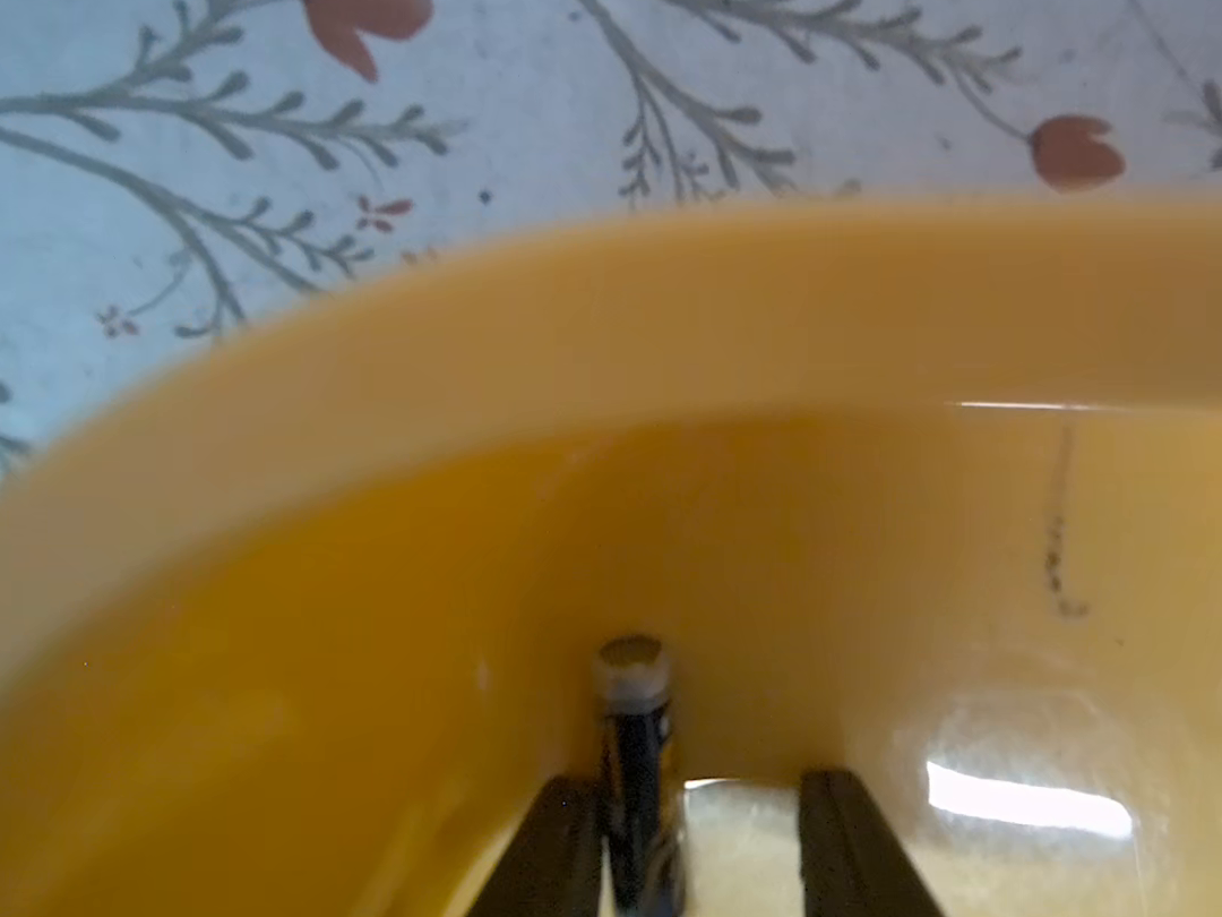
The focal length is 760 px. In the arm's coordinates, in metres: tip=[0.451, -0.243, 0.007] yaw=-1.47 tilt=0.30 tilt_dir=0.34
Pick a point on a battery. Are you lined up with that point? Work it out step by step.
Battery: pixel (647, 850)
Spot straight below the gripper: (723, 814)
Error right in the picture ≈ -0.009 m
Error up in the picture ≈ 0.001 m
Picture right, in the arm's axes = (cos(yaw), sin(yaw)) = (cos(-1.47), sin(-1.47)) = (0.101, -0.995)
Picture up, in the arm's axes = (-sin(yaw), cos(yaw)) = (0.995, 0.101)
Move = error right · picture right + error up · picture up = -0.009 · (0.101, -0.995) + 0.001 · (0.995, 0.101) = (0.000, 0.009) m
Goal = tip + move = (0.451, -0.243) + (0.000, 0.009) = (0.451, -0.234) m
Length of the move = √(0.000² + 0.009²) = 0.009 m
Lined up (within 0.02 m)? 0.009 < 0.02, so yes
